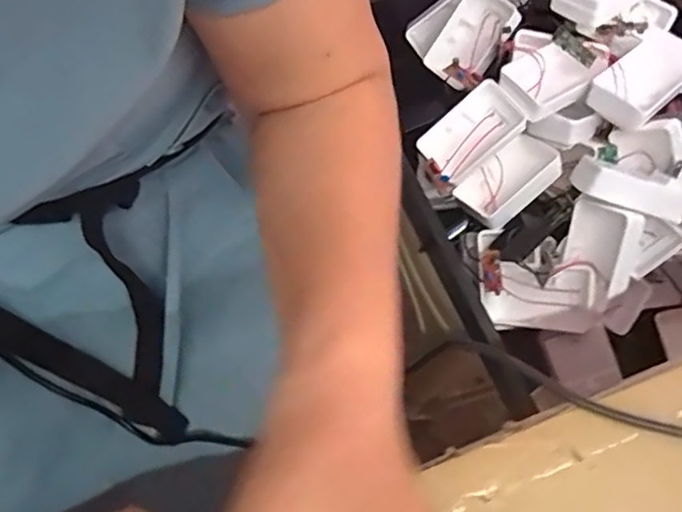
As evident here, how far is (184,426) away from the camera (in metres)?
0.477

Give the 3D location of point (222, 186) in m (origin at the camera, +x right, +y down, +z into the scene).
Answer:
(-0.080, -0.047, 0.408)

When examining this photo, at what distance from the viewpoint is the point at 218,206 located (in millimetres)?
412

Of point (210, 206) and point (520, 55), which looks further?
point (520, 55)

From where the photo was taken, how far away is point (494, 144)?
22.45 inches

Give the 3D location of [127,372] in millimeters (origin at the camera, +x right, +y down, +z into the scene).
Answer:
(-171, 94, 482)

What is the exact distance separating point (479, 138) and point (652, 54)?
0.176 m

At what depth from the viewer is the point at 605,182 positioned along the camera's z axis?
0.511 m

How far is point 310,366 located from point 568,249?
40.7cm

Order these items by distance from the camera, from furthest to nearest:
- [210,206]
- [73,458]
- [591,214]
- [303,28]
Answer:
[591,214], [73,458], [210,206], [303,28]

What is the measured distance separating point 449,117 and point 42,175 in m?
0.407

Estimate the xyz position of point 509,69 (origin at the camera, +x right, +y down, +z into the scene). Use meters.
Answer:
(0.157, -0.174, 0.559)

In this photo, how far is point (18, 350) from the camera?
446 mm

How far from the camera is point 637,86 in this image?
55.9 centimetres

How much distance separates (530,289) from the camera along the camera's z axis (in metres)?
0.528

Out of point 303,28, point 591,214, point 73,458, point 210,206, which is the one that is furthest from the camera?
point 591,214

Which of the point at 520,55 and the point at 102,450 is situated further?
the point at 520,55

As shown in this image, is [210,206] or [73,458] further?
[73,458]

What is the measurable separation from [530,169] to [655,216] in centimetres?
11.8

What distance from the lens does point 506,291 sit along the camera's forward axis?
1.745 feet

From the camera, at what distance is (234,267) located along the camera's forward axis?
429mm

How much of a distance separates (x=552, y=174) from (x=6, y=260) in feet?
1.444
